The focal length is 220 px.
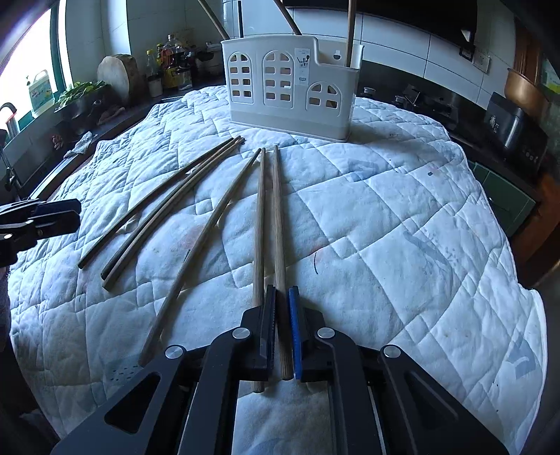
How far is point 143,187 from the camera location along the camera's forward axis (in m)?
0.20

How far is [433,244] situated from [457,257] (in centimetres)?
2.9

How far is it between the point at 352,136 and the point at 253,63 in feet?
0.57

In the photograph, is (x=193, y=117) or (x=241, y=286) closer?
(x=241, y=286)

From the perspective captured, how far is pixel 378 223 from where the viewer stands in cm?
17.0

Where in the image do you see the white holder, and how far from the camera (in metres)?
(291, 91), 0.230 metres

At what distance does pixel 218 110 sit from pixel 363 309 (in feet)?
1.35

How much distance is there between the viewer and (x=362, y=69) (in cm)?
71.7

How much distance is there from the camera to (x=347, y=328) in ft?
0.38

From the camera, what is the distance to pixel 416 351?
0.337ft

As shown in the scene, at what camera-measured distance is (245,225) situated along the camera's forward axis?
16.7 centimetres

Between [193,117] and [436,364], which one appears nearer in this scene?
[436,364]

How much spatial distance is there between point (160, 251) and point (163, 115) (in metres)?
0.42

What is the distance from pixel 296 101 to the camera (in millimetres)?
239

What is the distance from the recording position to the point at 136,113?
21.80 inches

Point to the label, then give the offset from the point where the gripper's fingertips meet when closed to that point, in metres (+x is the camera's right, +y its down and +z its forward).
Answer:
[303, 67], offset (0.028, -0.242, 0.068)

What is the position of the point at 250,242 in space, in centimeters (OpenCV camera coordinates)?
(-2.1, 0.3, 15.7)

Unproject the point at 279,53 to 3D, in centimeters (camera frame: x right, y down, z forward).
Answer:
(0.0, -22.6, 19.1)
